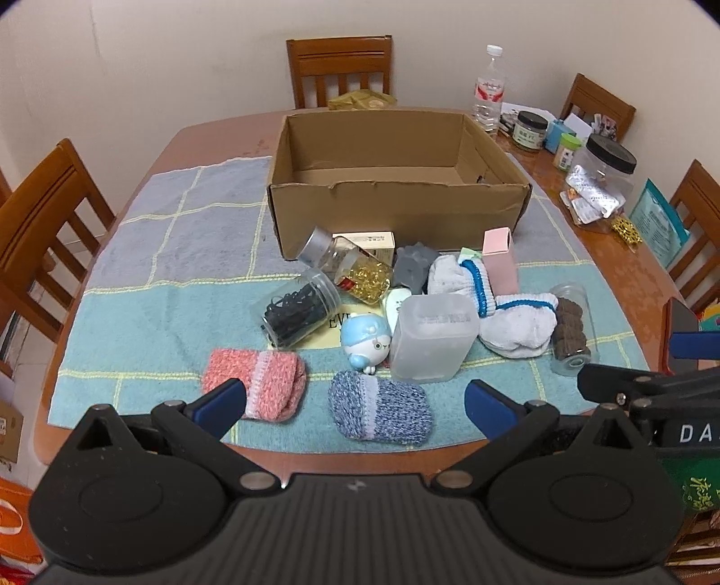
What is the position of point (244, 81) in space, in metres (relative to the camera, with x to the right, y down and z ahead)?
(-0.437, -0.862, 1.048)

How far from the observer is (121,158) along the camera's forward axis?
1.167 m

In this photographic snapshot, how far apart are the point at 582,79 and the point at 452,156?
1191 mm

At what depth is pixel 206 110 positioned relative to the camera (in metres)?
1.109

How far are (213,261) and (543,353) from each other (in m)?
0.409

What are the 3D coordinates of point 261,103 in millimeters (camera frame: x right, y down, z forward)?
(-381, -799, 1138)

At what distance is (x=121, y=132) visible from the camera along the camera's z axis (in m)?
1.072

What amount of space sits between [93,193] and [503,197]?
857 mm

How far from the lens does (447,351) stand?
261 mm

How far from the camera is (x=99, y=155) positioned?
1119 mm

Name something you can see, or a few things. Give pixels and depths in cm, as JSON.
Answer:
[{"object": "cardboard box", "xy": [396, 212], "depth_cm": 34.9}, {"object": "checked towel", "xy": [171, 252], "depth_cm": 41.0}, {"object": "pink sock", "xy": [266, 374], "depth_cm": 27.1}, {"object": "blue sock", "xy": [383, 407], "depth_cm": 25.1}, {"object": "tabletop", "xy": [216, 135], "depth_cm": 65.5}]

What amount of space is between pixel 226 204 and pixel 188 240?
8.9 centimetres

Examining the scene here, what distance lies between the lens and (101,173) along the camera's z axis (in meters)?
1.199

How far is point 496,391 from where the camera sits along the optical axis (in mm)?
120

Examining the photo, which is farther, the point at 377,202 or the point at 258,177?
the point at 258,177

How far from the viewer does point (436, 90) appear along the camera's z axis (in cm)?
116.9

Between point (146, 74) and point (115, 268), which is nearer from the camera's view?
point (115, 268)

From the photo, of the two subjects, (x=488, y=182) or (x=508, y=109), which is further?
(x=508, y=109)
